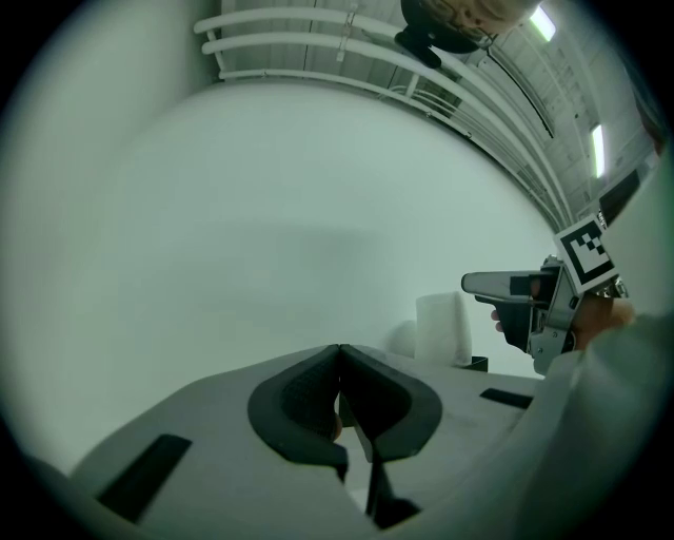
The image puts the point at (222,330) at a depth of 18.4 centimetres.
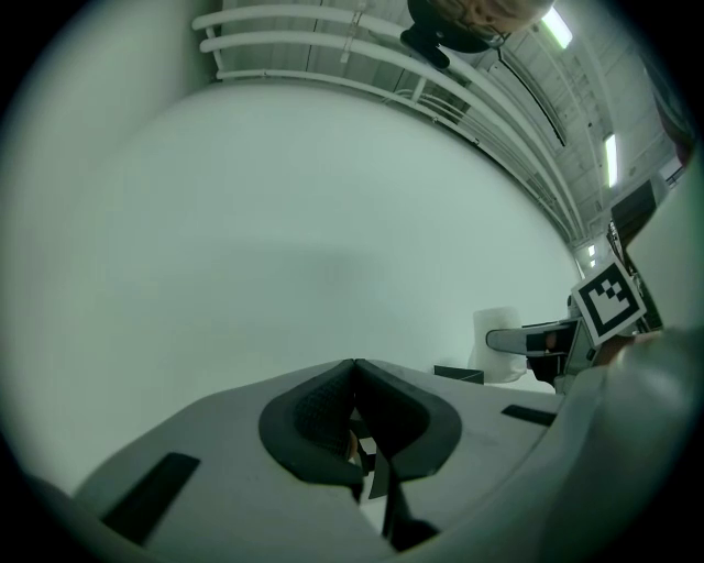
The image puts the point at (429,190) at a depth of 44.7 centimetres.
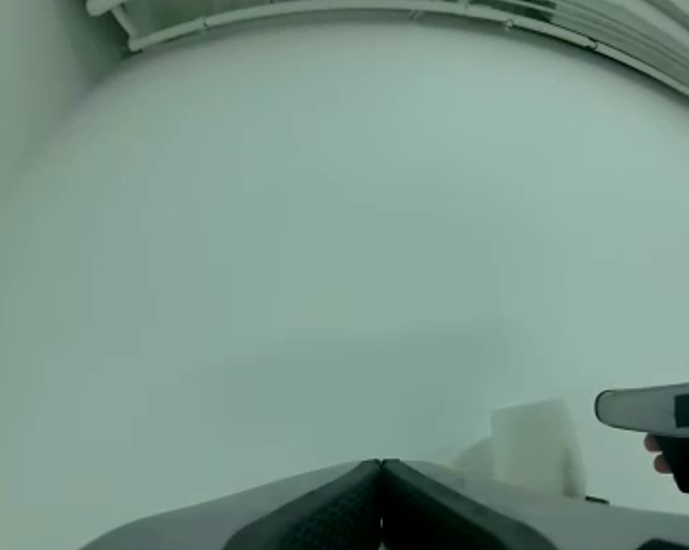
The image puts the point at (535,117) at a depth of 56.3 centimetres.
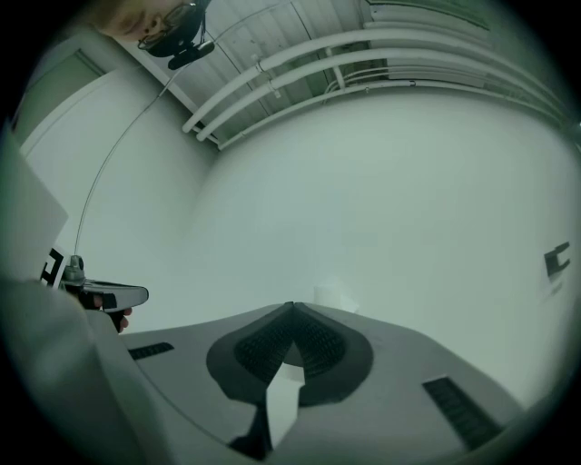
The image puts the point at (263,199) at a depth of 74.8 centimetres.
